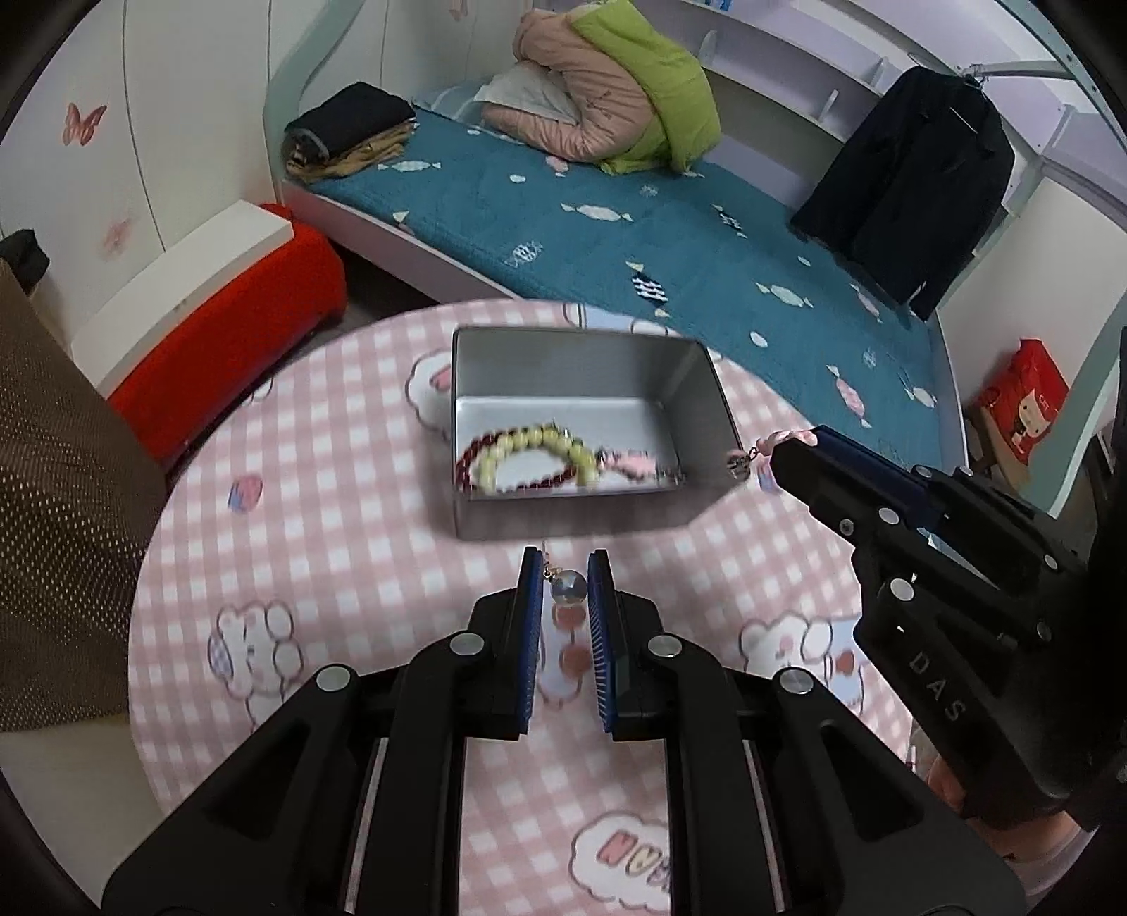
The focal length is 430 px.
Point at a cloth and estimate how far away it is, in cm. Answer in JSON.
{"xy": [898, 208], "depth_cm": 83.2}
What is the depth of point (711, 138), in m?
1.010
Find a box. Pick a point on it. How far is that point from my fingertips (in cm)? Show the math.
Where the fingertips would meet: pixel (563, 566), depth ≈ 13.1 cm
Box: pixel (624, 392), depth ≈ 28.1 cm
Ahead = object depth - fingertip depth = 28.1 - 13.1 = 15.0 cm
Right of the fingertips ≈ 4.0 cm
Down from the fingertips ≈ -7.4 cm
Total distance = sqrt(ahead^2 + right^2 + down^2) = sqrt(15.0^2 + 4.0^2 + (-7.4)^2) = 17.2 cm
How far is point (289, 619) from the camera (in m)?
0.182
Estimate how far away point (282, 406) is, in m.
0.234
